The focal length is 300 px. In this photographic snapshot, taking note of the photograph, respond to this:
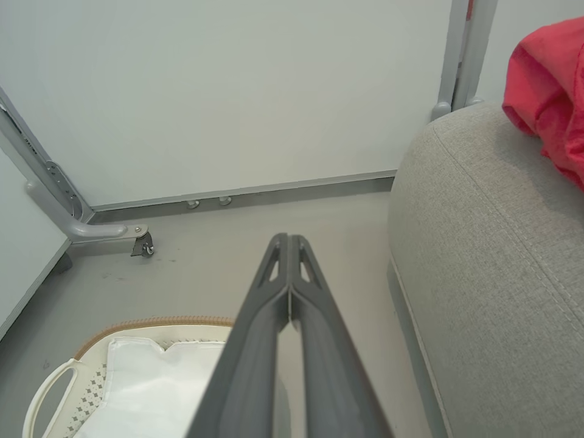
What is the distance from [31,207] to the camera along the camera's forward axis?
650 millimetres

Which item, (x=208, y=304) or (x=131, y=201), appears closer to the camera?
(x=208, y=304)

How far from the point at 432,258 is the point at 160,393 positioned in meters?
0.444

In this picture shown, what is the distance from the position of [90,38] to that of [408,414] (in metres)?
0.879

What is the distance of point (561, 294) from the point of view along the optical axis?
20.6cm

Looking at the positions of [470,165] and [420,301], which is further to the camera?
[420,301]

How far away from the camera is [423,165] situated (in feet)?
1.271

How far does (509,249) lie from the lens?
9.75 inches

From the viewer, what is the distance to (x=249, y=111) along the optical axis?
672 mm

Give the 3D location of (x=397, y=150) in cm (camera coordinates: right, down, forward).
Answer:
(25.5, -16.5, 73.5)

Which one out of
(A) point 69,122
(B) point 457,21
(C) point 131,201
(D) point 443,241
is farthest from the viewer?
(C) point 131,201

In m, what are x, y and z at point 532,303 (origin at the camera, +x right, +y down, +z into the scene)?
(0.174, 0.061, 0.219)

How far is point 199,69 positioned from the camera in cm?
61.2

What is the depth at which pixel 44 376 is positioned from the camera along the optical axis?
0.561 metres

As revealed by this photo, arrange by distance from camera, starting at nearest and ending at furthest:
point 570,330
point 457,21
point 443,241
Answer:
point 570,330 < point 443,241 < point 457,21

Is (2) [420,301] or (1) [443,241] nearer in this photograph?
(1) [443,241]

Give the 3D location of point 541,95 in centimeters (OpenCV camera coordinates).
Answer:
(20.2, -10.0, 24.3)

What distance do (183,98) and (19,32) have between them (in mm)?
343

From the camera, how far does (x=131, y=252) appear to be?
2.618 feet

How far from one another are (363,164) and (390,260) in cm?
25.3

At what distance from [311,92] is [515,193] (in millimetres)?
478

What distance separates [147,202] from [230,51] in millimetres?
488

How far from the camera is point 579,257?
21.1cm
